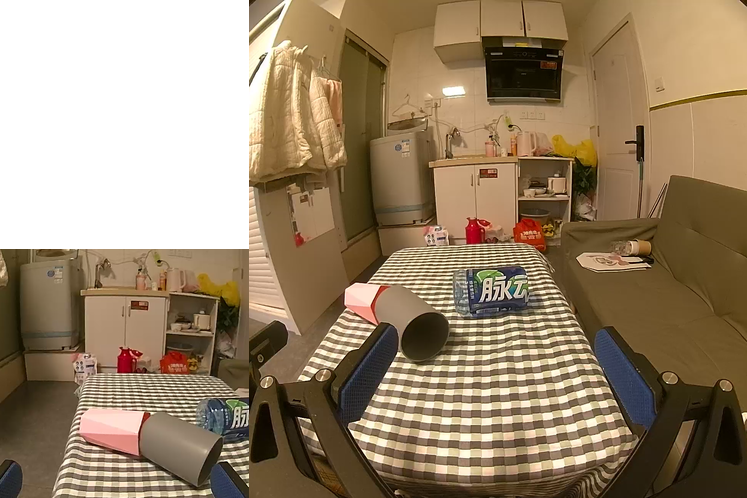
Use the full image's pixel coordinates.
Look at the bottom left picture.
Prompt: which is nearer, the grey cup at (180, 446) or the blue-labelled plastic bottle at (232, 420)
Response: The grey cup

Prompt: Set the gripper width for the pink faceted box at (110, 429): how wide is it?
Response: 0.057 meters

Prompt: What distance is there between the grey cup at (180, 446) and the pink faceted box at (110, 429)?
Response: 0.100 meters

